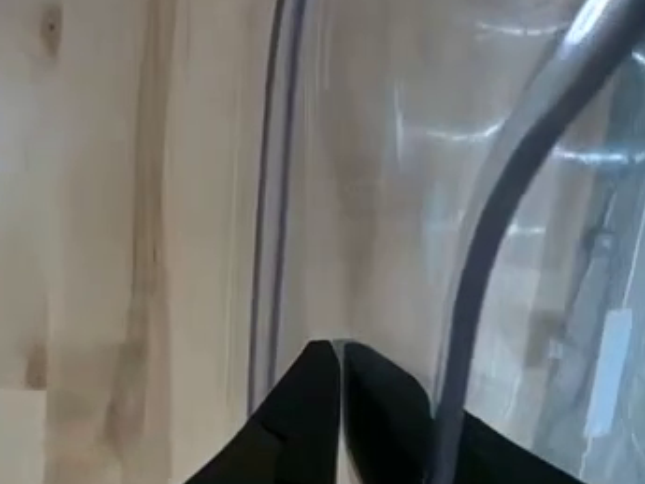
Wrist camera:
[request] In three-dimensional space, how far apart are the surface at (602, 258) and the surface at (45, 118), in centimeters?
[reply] 29.6
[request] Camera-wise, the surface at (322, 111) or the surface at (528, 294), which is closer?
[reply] surface at (322, 111)
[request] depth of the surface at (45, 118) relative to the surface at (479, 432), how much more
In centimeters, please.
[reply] 17.9
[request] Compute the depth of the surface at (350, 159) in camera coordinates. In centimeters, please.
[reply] 29.8
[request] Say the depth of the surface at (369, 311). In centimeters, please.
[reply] 31.1
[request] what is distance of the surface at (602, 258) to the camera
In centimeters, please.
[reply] 34.9
